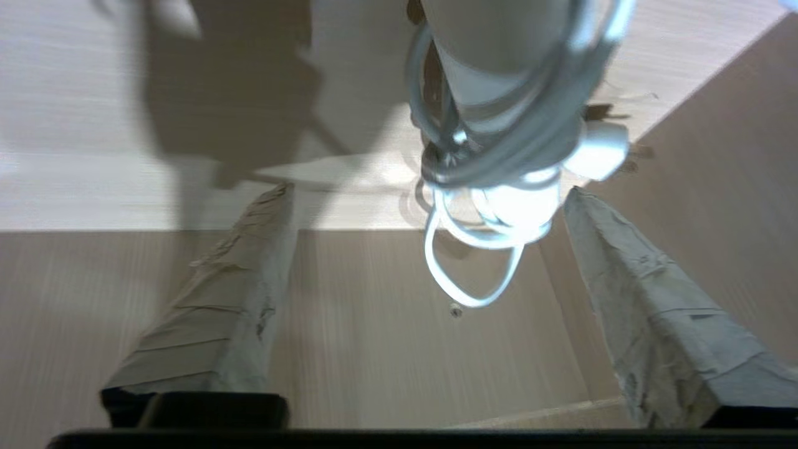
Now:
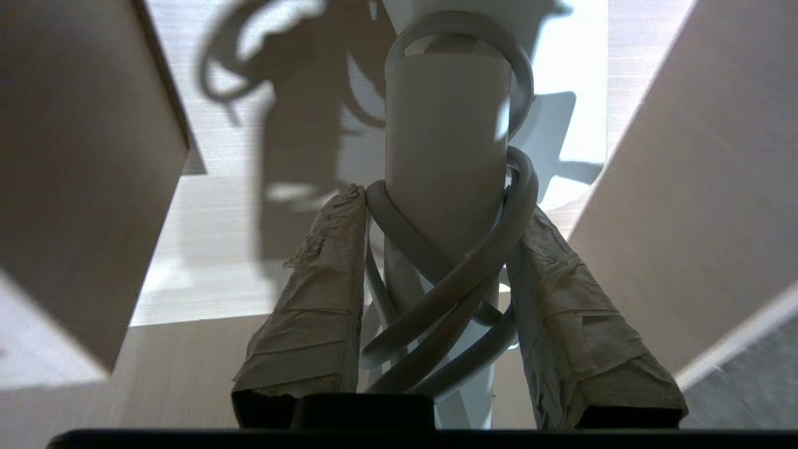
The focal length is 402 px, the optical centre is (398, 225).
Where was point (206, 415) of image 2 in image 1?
[58, 382]
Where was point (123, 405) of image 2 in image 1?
out of view
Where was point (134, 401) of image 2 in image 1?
out of view
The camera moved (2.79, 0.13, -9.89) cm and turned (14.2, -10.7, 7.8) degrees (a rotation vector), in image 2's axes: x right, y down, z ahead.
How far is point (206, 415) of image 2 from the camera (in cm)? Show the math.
Match in image 1: (58, 382)
Lens distortion: small
Corrected for the turn = (58, 382) rotated by (-14.2, 10.7, -7.8) degrees = (163, 524)
Parallax in y = 524 - 415 = 109 px
Pixels from centre = 524 - 225 = 299 px
Depth = (focal length · move down - pixels from centre · move ahead) / parallax = (402 · 0.13 - 299 · (-9.89)) / 109 = (52.26 - (-2957.11)) / 109 = 3009.37 / 109 = 27.6 cm
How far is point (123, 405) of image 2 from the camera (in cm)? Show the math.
Match in image 1: out of view, so can't triangulate
Depth by eye ≈ 27.9 cm
